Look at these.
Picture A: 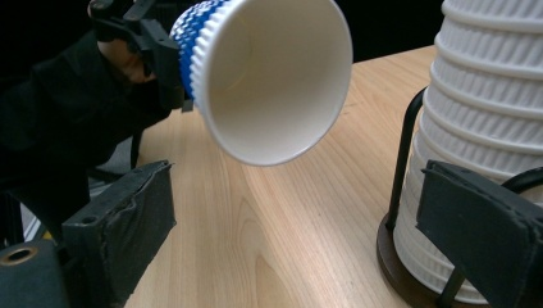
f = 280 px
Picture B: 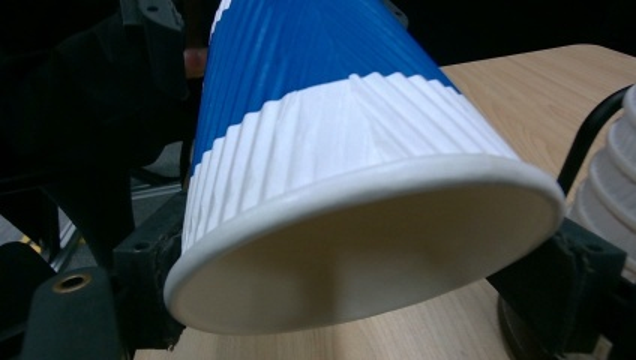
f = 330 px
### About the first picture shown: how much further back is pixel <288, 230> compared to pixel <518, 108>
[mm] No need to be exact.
151 mm

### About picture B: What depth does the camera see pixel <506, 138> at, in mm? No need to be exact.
331 mm

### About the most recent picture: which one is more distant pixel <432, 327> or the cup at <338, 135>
pixel <432, 327>

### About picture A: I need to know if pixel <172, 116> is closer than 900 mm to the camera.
yes

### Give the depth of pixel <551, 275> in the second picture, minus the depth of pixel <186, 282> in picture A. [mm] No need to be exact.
-156 mm

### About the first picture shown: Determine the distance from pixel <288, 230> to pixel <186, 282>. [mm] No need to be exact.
95 mm

